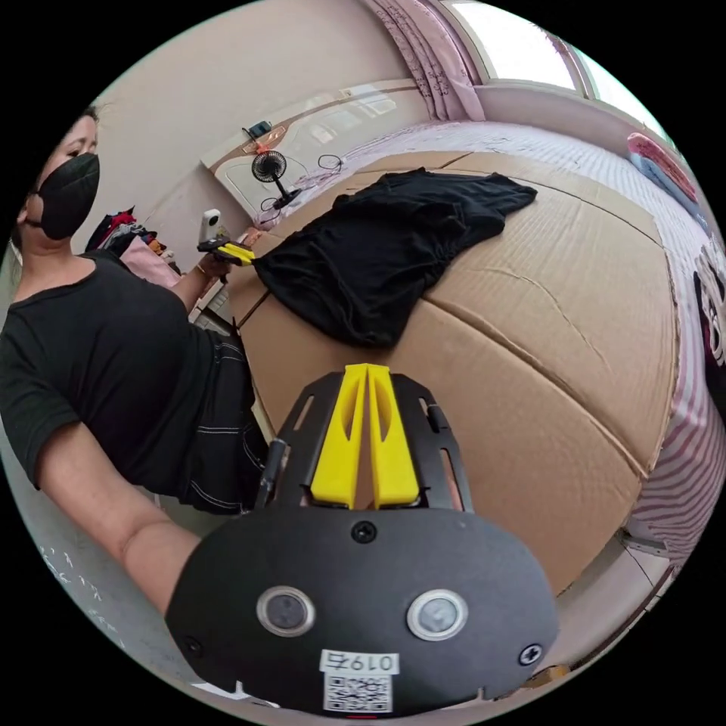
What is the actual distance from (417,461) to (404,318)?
22.8cm

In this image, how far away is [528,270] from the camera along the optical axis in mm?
237

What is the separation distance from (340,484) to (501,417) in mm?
188

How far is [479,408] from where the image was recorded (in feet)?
0.65

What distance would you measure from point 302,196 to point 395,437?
1357mm

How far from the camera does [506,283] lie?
243 mm

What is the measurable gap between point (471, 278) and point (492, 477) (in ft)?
0.84

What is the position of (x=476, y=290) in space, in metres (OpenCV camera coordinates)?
(0.151, -0.106, 0.257)

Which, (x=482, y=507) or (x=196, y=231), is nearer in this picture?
(x=482, y=507)

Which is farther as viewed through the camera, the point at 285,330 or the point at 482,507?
the point at 285,330

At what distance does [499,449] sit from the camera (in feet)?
0.56

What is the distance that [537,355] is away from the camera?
19.1 cm

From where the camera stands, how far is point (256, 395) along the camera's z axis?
351mm

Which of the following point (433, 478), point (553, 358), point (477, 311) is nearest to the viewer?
point (433, 478)

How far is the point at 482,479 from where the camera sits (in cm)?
16.7

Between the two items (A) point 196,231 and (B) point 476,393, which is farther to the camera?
(A) point 196,231

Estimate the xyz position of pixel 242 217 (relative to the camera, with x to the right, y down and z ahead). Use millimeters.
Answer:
(-946, -1147, 1223)

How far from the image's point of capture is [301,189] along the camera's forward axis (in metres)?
1.00

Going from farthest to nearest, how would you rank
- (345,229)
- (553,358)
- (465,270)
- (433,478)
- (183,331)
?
1. (345,229)
2. (183,331)
3. (465,270)
4. (553,358)
5. (433,478)

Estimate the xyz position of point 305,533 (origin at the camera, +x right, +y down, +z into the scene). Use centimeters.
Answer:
(-1.5, 4.2, 4.3)

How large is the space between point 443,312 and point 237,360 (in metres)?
0.44

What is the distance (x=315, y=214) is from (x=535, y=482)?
0.93 metres

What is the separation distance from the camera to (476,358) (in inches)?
8.65
